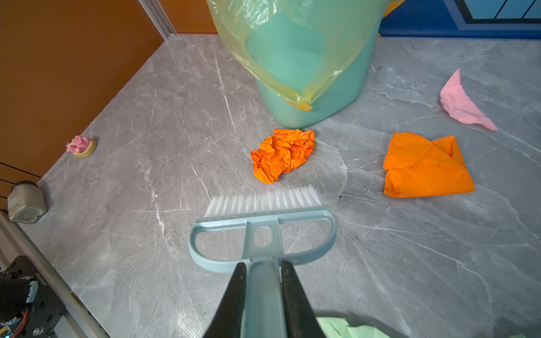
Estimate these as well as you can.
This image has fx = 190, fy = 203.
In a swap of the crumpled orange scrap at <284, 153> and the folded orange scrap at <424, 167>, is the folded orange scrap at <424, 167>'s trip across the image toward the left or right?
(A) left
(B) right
A
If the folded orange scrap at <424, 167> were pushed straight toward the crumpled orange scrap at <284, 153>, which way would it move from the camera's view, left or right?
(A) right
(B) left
B
